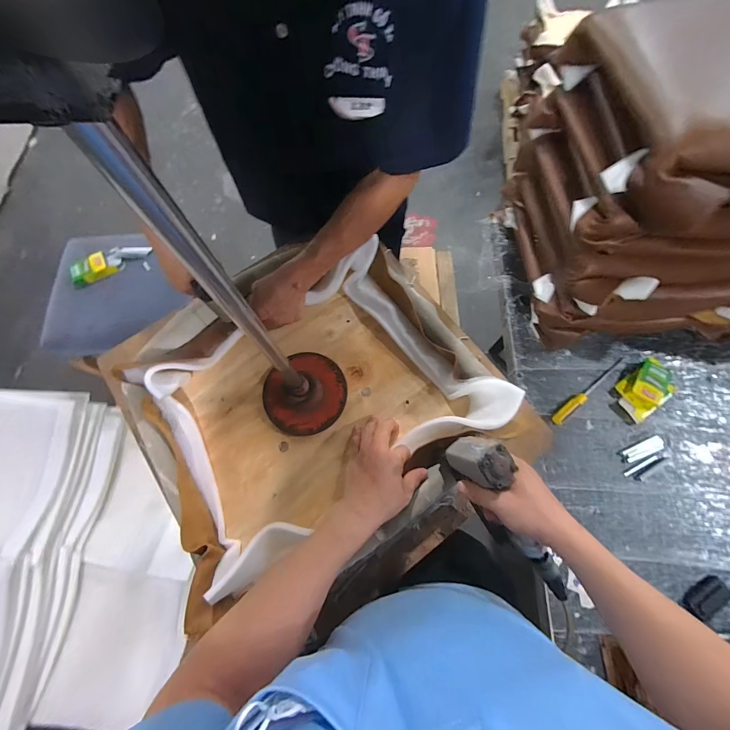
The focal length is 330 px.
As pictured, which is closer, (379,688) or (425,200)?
(379,688)

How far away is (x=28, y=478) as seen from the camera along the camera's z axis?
3.892 ft

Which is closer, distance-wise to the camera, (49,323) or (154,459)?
(154,459)

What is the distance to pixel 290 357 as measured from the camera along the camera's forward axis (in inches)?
23.19

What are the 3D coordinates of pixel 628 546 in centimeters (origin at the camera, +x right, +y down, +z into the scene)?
(63.6, 43.6, 80.1)

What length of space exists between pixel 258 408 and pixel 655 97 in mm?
798

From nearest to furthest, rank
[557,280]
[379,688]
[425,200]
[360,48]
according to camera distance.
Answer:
[379,688]
[360,48]
[557,280]
[425,200]

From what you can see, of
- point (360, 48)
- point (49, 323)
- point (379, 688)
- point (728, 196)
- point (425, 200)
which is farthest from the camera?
point (425, 200)

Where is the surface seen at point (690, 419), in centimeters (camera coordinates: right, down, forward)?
(87.6, 14.6, 89.5)

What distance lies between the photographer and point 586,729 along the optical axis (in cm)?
19.6

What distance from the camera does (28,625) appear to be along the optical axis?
1.114 meters

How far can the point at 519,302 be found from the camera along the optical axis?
3.328 feet

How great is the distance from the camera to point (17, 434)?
4.019 ft

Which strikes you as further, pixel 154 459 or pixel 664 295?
pixel 664 295

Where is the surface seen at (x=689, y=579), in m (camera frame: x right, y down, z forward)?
(0.757, 0.499, 0.776)

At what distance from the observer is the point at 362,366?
0.607 meters

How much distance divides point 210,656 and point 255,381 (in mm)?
375

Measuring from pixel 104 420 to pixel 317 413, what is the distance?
1289 millimetres

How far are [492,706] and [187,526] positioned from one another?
44.8cm

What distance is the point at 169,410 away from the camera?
57.2cm

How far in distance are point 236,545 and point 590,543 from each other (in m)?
0.483

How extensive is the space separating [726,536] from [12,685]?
82.86 inches

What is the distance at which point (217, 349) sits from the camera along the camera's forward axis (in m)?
0.614
